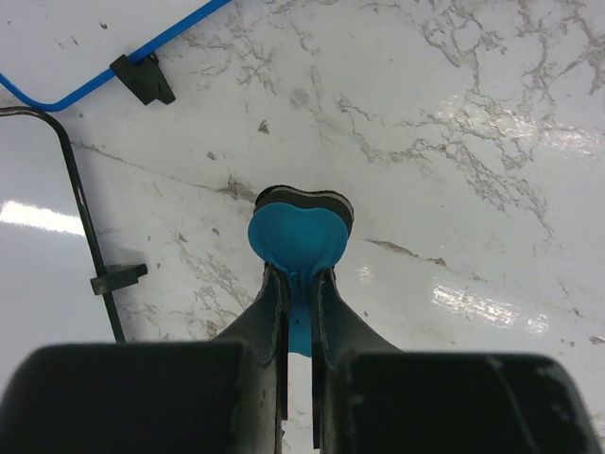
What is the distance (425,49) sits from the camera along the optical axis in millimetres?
229

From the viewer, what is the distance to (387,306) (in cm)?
26.3

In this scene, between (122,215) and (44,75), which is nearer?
(44,75)

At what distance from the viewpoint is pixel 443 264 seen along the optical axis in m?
0.25

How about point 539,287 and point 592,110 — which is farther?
point 539,287

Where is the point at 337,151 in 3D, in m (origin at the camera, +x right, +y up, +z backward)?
(0.020, 0.052, -0.252)

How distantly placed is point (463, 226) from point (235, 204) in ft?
0.52

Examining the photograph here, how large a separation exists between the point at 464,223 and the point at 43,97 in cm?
30.2

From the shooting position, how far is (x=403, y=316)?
10.33 inches

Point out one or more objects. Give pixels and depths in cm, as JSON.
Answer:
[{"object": "blue heart-shaped eraser", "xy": [298, 232], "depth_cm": 12.8}]

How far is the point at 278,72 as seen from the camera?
0.825 feet

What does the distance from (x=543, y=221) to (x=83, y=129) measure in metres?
0.34

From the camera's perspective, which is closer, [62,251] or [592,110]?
[592,110]

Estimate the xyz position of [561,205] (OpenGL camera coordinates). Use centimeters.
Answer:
(15.8, 1.4, -22.8)

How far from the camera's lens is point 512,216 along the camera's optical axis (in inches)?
9.26

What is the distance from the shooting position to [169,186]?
0.932 feet

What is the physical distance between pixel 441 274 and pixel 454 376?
23.2 cm

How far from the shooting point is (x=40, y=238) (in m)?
0.27
